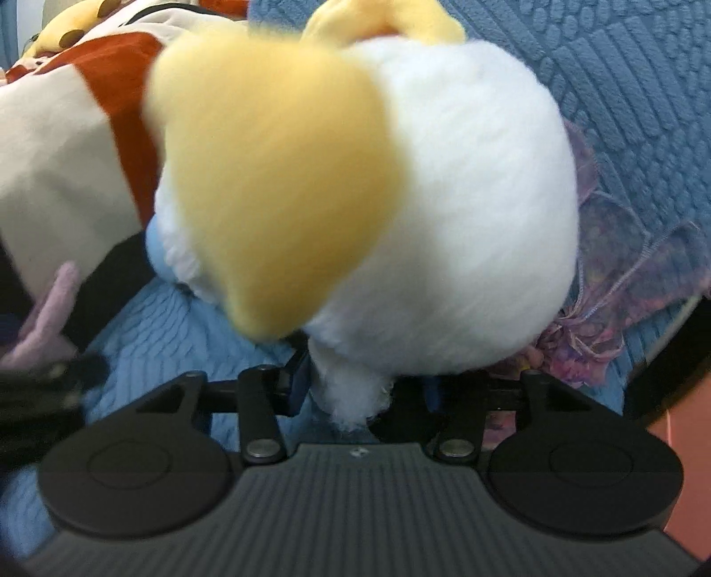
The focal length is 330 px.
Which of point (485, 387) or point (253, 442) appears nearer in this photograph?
point (253, 442)

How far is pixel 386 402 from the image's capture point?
11.4 centimetres

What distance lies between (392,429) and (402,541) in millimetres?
80

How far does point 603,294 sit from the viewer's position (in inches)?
5.83

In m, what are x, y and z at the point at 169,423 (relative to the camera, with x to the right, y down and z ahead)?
(-0.044, 0.030, 0.060)

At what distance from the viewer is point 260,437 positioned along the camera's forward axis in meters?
0.062

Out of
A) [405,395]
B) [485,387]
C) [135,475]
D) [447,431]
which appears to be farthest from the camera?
[405,395]

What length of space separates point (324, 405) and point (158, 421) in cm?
6.9

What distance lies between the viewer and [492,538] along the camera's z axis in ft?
0.119

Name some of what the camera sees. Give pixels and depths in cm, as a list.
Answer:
- purple gauzy pouch [622,275]: 13.9 cm

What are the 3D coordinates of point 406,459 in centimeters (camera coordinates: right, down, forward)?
(0.8, 3.2, 5.6)

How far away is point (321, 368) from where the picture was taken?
116 millimetres

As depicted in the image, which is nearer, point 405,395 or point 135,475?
point 135,475

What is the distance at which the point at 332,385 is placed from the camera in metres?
0.114

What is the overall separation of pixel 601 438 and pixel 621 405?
0.177 meters

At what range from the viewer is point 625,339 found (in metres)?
0.156

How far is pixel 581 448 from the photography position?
0.168ft

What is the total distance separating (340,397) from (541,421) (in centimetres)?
7.2
